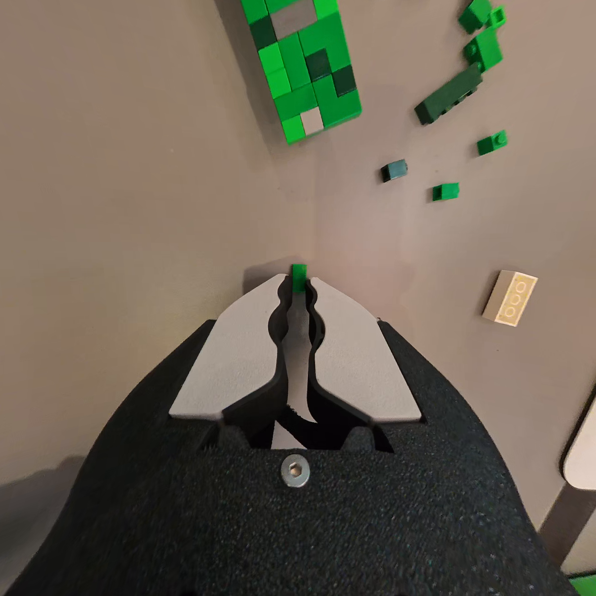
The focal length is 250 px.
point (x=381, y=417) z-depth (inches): 2.5
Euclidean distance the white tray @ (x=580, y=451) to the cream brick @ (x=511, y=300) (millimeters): 161
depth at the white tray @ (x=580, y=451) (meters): 0.200
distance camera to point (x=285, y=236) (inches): 5.5
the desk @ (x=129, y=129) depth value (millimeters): 120
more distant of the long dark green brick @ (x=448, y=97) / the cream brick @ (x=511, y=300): cream brick
